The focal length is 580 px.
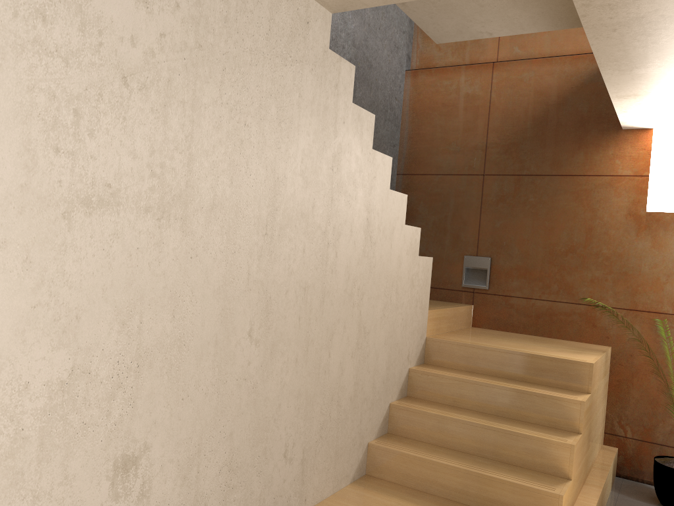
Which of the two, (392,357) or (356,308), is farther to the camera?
(392,357)

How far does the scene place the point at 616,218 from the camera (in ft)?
14.1

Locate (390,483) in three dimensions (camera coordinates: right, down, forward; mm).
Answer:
(294, 1265, 3201)

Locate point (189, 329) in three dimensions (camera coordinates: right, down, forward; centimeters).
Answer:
(-51, 26, 203)

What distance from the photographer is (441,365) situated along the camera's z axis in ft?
12.8

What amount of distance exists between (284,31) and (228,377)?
1394mm

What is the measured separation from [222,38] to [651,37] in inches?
75.1

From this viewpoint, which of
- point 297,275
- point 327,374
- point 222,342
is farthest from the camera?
point 327,374

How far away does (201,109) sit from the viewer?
2.00 metres

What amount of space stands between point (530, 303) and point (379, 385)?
1790 mm

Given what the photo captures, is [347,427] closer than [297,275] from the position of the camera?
No

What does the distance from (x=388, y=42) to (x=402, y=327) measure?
2.57 m

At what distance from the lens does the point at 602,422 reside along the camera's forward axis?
4125 millimetres

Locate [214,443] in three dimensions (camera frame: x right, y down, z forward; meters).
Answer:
(-0.46, 0.71, 2.19)

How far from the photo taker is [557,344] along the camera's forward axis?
13.5ft

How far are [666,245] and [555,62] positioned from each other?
1.62m

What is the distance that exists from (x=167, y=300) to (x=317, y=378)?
42.1 inches

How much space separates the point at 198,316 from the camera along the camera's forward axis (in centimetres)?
206

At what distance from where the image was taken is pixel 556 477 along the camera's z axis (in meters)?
3.00

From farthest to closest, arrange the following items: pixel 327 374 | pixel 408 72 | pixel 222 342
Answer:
1. pixel 408 72
2. pixel 327 374
3. pixel 222 342

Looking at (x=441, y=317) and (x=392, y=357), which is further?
(x=441, y=317)

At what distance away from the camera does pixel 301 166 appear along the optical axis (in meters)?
2.54

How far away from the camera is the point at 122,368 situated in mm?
1795
